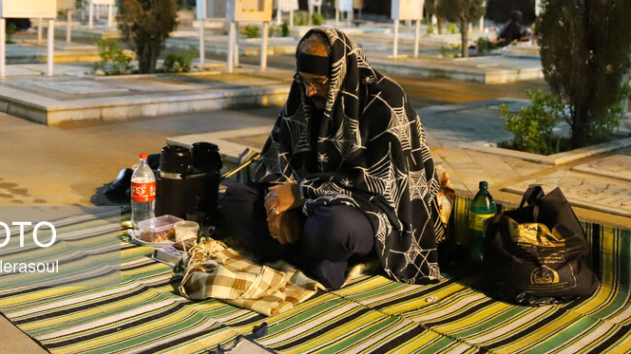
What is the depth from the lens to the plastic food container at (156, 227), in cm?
484.0
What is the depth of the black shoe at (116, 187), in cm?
579.3
